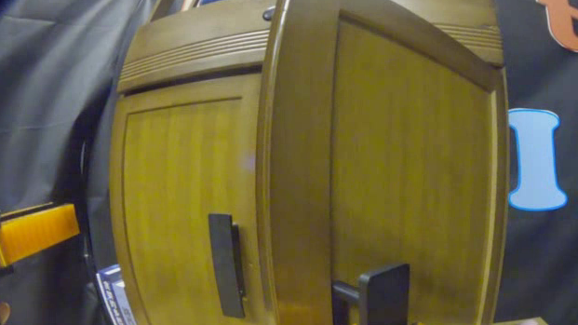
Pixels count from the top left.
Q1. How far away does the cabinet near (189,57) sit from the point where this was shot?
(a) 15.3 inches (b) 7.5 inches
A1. a

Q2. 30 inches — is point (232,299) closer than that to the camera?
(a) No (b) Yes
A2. b

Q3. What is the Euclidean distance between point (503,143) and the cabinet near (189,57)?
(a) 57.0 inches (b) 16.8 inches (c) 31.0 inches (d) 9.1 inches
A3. b

